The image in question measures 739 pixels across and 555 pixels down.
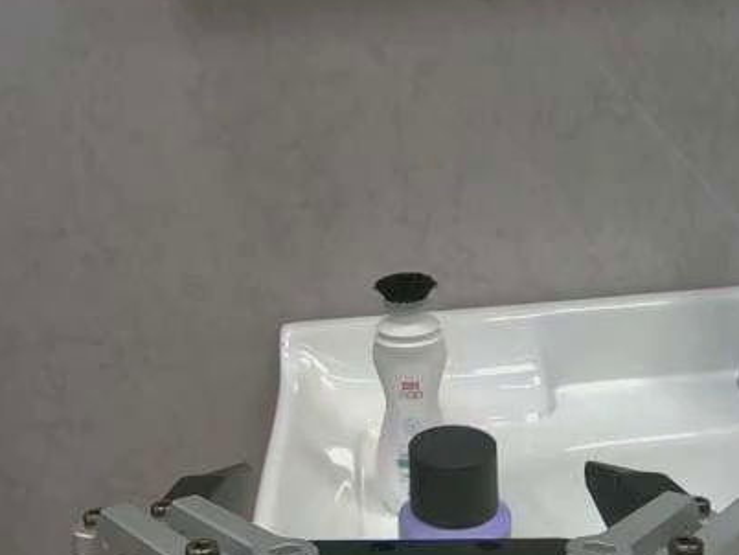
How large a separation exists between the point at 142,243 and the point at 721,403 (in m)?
0.484

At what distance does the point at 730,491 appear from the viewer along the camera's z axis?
52.1 centimetres

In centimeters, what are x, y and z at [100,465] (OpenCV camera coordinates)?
(-24.1, 16.9, 64.3)

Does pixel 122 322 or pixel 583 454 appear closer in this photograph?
pixel 583 454

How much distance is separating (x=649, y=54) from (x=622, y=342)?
23.3cm

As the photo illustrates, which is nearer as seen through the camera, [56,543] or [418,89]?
[418,89]

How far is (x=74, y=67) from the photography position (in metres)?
0.559

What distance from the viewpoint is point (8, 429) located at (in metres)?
0.630

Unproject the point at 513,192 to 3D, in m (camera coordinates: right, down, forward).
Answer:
(0.119, -0.070, 0.596)

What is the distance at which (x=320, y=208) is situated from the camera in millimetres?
592

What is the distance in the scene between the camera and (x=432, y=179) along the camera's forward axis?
59.1cm

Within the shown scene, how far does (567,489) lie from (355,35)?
0.373 metres

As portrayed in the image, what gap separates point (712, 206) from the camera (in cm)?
60.9

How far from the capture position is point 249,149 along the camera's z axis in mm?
579

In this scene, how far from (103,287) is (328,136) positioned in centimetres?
22.3

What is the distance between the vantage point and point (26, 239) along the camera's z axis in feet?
1.935

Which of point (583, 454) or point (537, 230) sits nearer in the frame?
point (583, 454)
